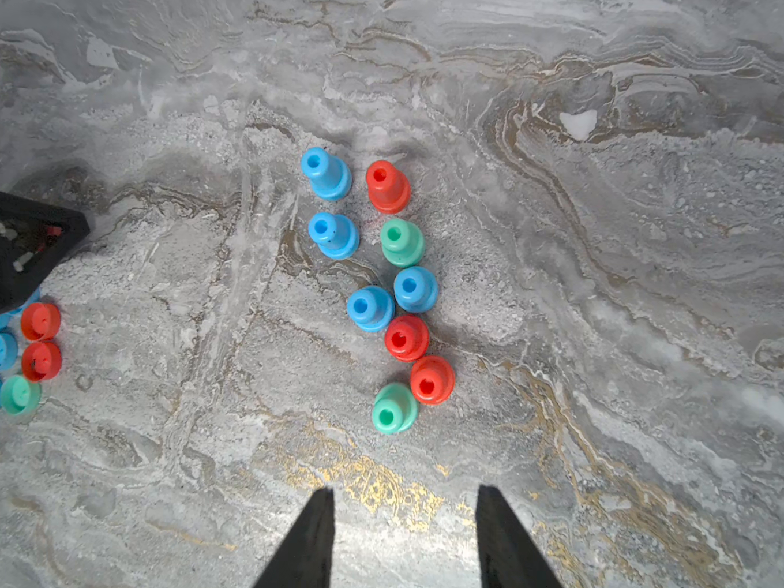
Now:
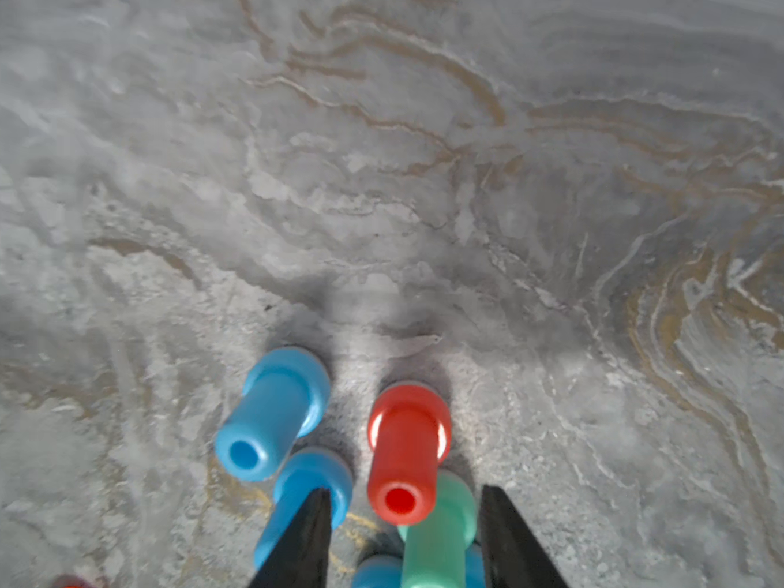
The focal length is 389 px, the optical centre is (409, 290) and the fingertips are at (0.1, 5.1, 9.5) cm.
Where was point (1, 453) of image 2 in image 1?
[163, 250]
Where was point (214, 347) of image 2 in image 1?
[295, 171]
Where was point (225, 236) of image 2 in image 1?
[309, 116]
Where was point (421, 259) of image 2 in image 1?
[397, 118]
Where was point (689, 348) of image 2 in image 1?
[522, 146]
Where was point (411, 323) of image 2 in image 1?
[392, 148]
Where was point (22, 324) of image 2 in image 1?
[200, 170]
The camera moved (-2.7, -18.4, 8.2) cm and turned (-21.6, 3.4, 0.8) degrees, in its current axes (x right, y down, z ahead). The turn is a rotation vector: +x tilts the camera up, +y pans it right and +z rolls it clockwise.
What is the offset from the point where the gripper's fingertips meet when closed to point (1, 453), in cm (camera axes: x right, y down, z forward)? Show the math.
Match in image 1: (163, 250)
Lens distortion: small
Without the rotation = (163, 250) rotated by (21.6, -3.4, -0.8) degrees = (94, 86)
Disparity in y = 86 - 453 = -367 px
Pixels from centre = 86 - 290 = -204 px
Depth = (focal length × move down - pixels from centre × move ahead) / disparity = (389 × (-18.4) - (-204) × 8.2) / (-367) = (-7157.6 - (-1672.8)) / (-367) = -5484.8 / (-367) = 14.9 cm
Right of the camera ≈ -15.7 cm
Down from the camera ≈ 5.9 cm
From the fingertips = (right, down, depth) - fingertips = (-15.7, 5.9, 14.9) - (0.1, 5.1, 9.5) = (-15.8, 0.8, 5.4) cm
Would the fingertips close on that exact spot? no
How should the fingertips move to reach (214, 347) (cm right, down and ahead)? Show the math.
Match in image 1: (295, 171)
Lens distortion: small
Without the rotation = (295, 171) rotated by (21.6, -3.4, -0.8) degrees = (237, -24)
Disparity in y = -24 - 347 = -371 px
Pixels from centre = -24 - 290 = -314 px
Depth = (focal length × move down - pixels from centre × move ahead) / disparity = (389 × (-18.4) - (-314) × 8.2) / (-371) = (-7157.6 - (-2574.8)) / (-371) = -4582.8 / (-371) = 12.4 cm
Right of the camera = (x - centre x) × depth / focal length = (214 - 409) × 12.4 / 389 = -6.2 cm
Down from the camera = (y - centre y) × depth / focal length = (347 - 290) × 12.4 / 389 = 1.8 cm
From the fingertips = (right, down, depth) - fingertips = (-6.2, 1.8, 12.4) - (0.1, 5.1, 9.5) = (-6.3, -3.3, 2.9) cm
Would the fingertips close on that exact spot? no
